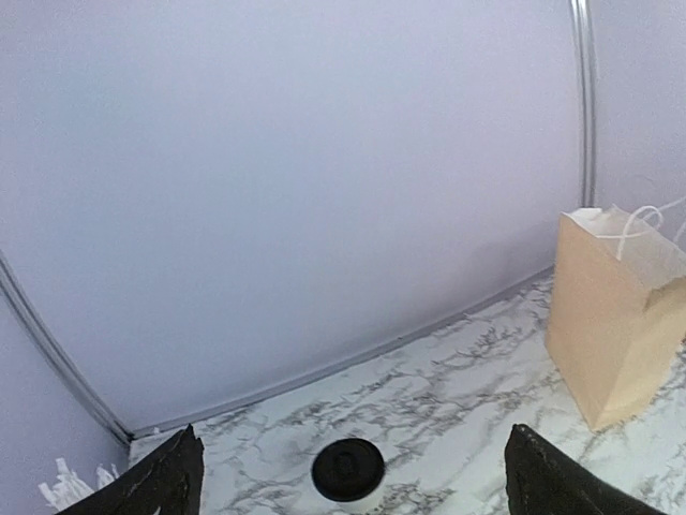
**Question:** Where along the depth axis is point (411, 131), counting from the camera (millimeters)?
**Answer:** approximately 571 mm

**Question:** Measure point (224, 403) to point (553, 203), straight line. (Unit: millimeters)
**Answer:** approximately 836 mm

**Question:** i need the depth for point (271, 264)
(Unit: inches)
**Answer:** approximately 23.3 in

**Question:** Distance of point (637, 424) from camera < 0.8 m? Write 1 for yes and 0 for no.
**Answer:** 1

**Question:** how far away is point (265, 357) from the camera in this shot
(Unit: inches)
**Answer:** approximately 26.1 in

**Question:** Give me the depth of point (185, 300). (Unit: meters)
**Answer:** approximately 0.571 m

